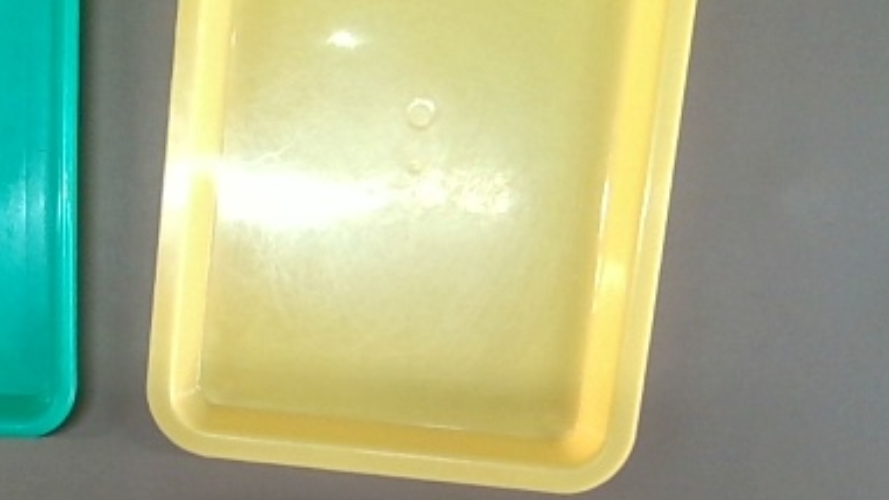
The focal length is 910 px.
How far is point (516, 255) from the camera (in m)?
0.501
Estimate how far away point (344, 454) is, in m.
0.491
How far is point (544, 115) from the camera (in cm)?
49.3
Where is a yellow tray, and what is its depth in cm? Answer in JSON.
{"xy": [435, 19], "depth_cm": 48.9}
